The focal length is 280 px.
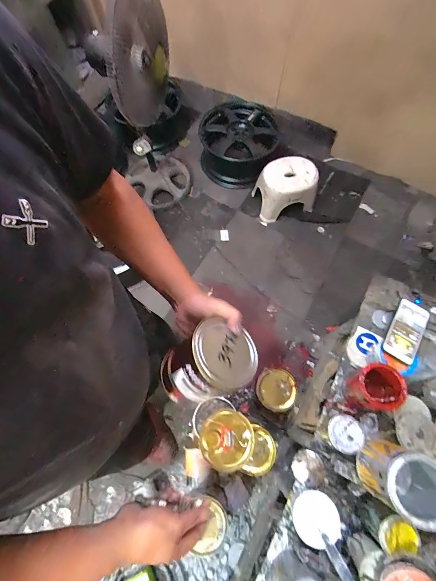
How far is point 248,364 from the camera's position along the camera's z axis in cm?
39.7

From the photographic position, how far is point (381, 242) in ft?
5.536

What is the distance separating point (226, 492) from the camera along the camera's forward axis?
118.0 cm

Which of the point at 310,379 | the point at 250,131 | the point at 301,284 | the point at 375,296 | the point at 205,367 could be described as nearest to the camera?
the point at 205,367

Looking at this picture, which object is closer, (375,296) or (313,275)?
(375,296)

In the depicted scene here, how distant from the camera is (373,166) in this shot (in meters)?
2.167

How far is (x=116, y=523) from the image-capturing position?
1.145ft

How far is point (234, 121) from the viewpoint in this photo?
65.51 inches

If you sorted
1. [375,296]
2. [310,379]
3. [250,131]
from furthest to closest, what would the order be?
[250,131] → [310,379] → [375,296]

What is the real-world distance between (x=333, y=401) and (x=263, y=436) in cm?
42.1

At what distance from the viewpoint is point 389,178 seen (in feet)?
6.148

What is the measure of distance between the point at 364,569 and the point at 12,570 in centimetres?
62.8

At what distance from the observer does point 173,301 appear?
46.8 centimetres

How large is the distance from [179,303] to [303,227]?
1.370 meters

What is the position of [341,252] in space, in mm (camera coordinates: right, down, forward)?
(722, -221, 1609)

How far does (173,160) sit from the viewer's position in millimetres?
1718

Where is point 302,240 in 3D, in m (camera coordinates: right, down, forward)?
(0.501, -0.295, 1.634)

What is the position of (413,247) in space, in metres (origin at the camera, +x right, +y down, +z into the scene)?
(1.208, -0.264, 1.705)

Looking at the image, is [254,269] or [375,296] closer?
[375,296]

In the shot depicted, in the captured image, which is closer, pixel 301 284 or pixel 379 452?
pixel 379 452

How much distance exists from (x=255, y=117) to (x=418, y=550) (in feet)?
6.573

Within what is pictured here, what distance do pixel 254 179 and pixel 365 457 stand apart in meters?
1.509

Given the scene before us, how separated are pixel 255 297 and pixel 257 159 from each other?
83.1 cm
